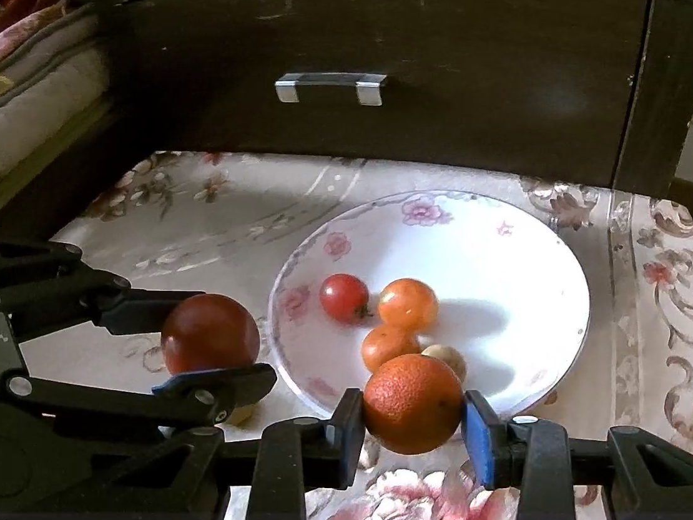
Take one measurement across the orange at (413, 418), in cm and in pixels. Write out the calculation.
Physical size: about 3.2 cm
Endpoints: (413, 354), (413, 454)
Size in the image = 454 - 354 = 100 px
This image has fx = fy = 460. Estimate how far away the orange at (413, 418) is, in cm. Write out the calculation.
Depth = focal length * physical size / size in the image = 460 * 3.2 / 100 = 14.7 cm
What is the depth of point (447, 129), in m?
0.348
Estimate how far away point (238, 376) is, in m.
0.162
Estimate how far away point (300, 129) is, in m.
0.384
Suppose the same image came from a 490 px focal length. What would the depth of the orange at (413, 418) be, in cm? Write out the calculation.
Depth = focal length * physical size / size in the image = 490 * 3.2 / 100 = 15.7 cm
